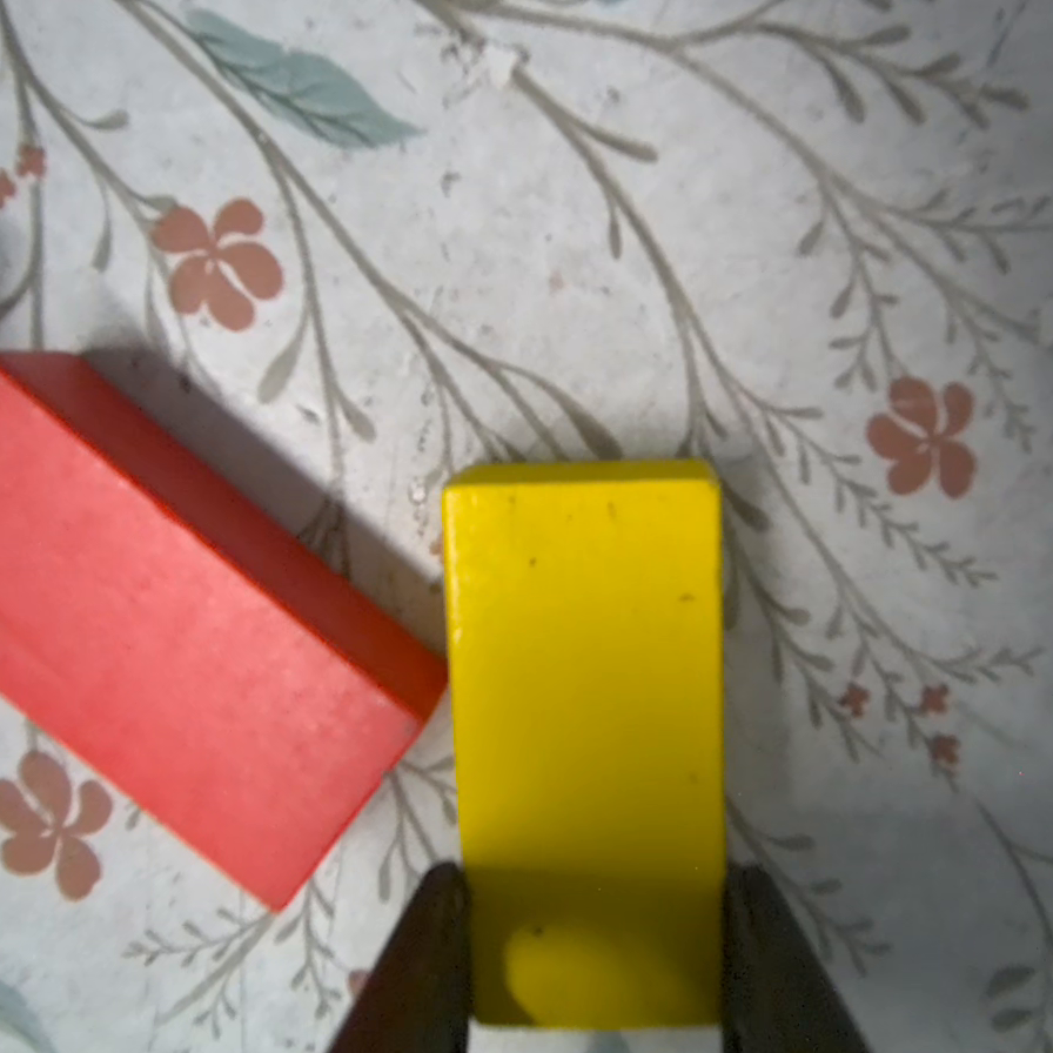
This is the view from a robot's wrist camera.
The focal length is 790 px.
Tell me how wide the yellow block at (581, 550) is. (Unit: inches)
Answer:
About 1.1 in across.
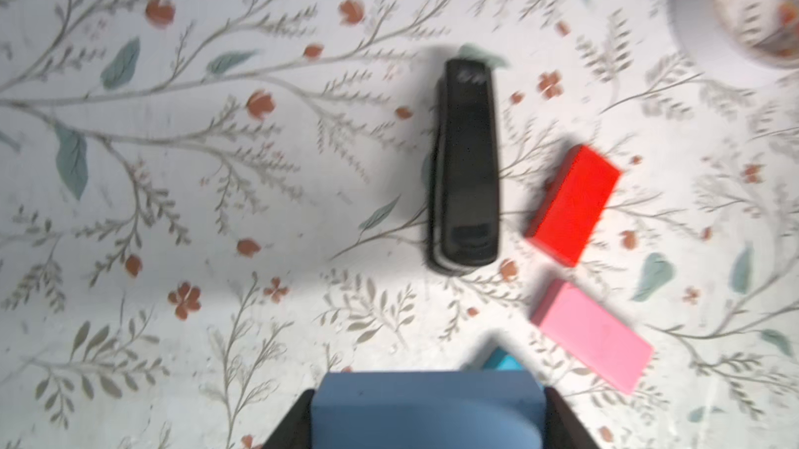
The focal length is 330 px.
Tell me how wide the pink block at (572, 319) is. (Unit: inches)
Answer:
About 1.1 in across.
